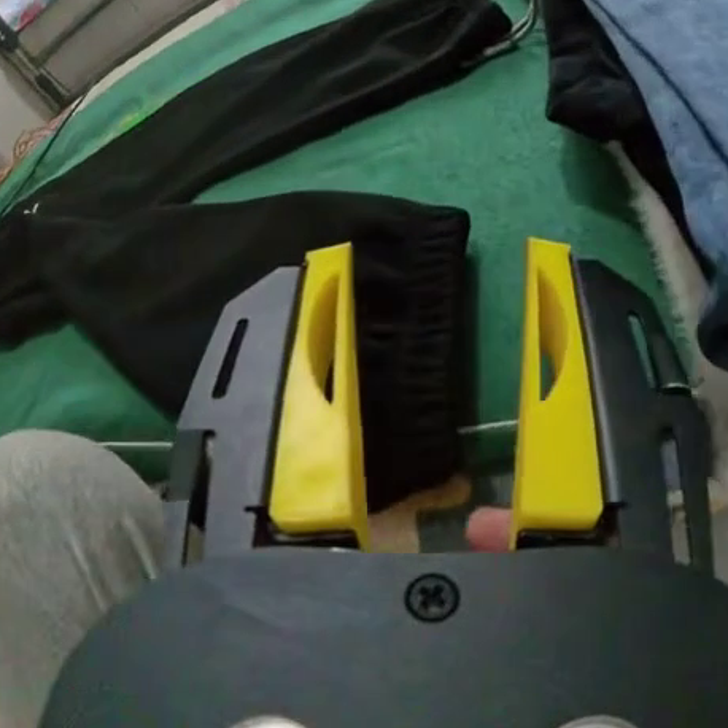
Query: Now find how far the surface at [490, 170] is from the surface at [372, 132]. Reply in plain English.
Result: distance from the surface at [372, 132] to the surface at [490, 170] is roughly 13.2cm
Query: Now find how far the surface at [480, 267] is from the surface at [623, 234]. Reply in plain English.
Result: distance from the surface at [623, 234] to the surface at [480, 267] is roughly 9.3cm
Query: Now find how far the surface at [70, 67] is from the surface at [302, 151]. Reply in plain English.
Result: distance from the surface at [302, 151] to the surface at [70, 67] is roughly 213.5cm
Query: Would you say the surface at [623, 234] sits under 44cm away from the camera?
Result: Yes
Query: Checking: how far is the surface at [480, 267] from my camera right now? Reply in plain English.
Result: The depth at the surface at [480, 267] is 27.3cm.
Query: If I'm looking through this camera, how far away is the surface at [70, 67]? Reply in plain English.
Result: From where the picture was taken, the surface at [70, 67] is about 159.0cm away.
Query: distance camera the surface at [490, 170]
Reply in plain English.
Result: The depth at the surface at [490, 170] is 29.4cm.
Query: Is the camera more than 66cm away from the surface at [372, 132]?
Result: No
